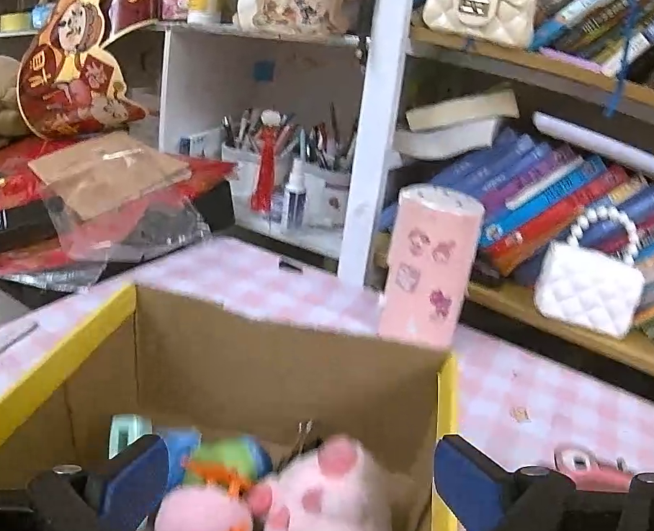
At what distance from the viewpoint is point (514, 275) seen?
0.690 meters

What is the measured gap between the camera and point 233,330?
38.2 cm

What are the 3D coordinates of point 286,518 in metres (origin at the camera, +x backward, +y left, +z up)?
(-0.289, 0.023, -0.147)

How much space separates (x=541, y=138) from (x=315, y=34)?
32.1cm

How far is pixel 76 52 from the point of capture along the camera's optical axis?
0.814 meters

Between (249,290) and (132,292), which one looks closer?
(132,292)

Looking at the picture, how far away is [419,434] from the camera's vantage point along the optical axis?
0.381m

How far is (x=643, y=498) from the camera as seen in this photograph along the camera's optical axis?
74 mm

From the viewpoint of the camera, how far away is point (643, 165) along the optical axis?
0.553 m

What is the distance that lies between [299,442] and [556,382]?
1.071ft

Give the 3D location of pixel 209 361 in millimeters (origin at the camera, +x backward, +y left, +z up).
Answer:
(-394, 89, -72)

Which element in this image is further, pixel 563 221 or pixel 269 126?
pixel 269 126

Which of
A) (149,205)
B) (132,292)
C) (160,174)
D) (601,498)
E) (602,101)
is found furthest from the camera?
(160,174)

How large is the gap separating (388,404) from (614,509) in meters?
0.306

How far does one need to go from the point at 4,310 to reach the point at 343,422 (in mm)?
1171

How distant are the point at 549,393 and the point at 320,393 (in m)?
0.298

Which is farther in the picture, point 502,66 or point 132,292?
point 502,66

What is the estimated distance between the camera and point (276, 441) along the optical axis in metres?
0.410

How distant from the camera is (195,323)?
0.386 metres

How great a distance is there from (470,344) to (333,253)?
26.8 cm

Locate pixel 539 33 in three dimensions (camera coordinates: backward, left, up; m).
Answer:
(-0.562, -0.252, 0.278)

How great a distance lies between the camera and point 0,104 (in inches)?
35.44

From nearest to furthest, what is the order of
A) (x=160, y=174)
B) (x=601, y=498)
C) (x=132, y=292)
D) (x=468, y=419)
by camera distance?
(x=601, y=498) < (x=132, y=292) < (x=468, y=419) < (x=160, y=174)
